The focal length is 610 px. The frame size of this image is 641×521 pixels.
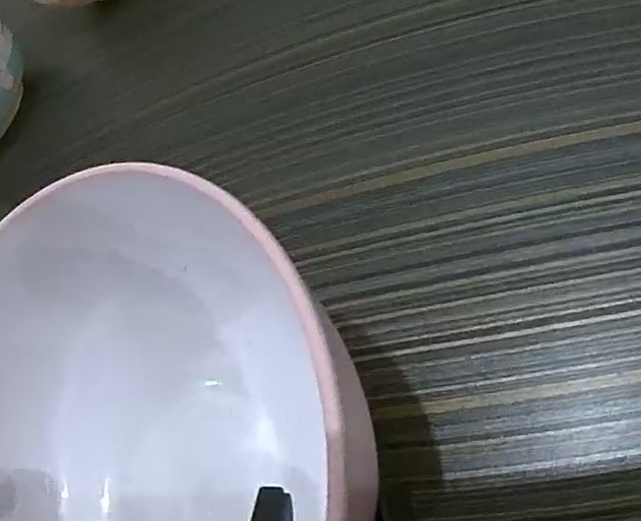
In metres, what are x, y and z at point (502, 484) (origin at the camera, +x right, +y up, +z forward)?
(0.050, -0.060, 0.152)

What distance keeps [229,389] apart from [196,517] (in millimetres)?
43

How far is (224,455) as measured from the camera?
17.9 cm

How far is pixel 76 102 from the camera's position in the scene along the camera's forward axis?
302 millimetres

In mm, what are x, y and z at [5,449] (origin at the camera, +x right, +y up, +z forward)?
(-110, -62, 182)

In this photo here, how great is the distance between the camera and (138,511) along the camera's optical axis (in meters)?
0.18

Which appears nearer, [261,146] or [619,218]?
[619,218]

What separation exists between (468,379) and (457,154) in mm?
75

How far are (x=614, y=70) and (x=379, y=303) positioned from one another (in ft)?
0.37

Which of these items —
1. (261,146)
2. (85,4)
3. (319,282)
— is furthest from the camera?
(85,4)

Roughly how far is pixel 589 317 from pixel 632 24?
111 mm

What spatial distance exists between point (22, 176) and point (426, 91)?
22.0 centimetres

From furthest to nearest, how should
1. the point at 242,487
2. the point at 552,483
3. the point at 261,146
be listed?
the point at 261,146 > the point at 242,487 > the point at 552,483

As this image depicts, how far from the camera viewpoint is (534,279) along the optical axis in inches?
6.67

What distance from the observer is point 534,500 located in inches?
5.77

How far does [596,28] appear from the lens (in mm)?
191

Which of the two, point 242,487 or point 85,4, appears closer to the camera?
point 242,487

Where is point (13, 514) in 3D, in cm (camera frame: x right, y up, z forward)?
(-10.7, -8.4, 17.6)

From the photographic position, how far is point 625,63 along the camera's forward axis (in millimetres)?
181

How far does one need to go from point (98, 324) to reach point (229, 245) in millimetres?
66

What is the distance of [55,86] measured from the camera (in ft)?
1.05

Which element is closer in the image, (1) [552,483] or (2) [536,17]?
(1) [552,483]

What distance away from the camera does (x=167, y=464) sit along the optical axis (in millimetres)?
186
